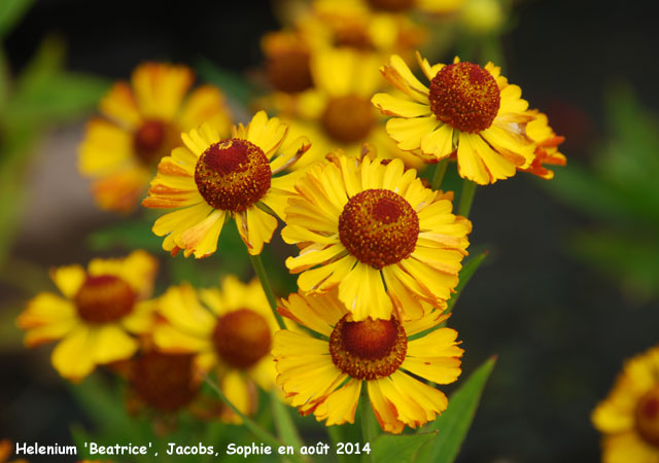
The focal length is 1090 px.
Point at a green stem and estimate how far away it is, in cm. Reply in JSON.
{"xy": [267, 287], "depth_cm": 27.9}
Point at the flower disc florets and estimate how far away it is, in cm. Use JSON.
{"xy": [379, 227], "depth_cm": 25.9}
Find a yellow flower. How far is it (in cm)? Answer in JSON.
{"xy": [361, 361], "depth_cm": 26.8}
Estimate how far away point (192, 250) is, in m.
0.27
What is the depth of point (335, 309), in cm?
26.8
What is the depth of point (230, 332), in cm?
35.9
